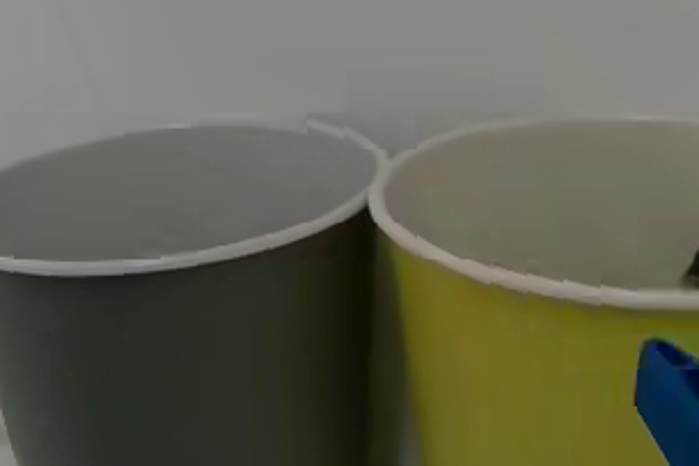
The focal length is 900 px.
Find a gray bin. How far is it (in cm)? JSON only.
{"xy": [179, 375], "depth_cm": 34.3}
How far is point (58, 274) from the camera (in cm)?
32.8
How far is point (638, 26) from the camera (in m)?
0.424
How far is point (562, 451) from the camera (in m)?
0.295
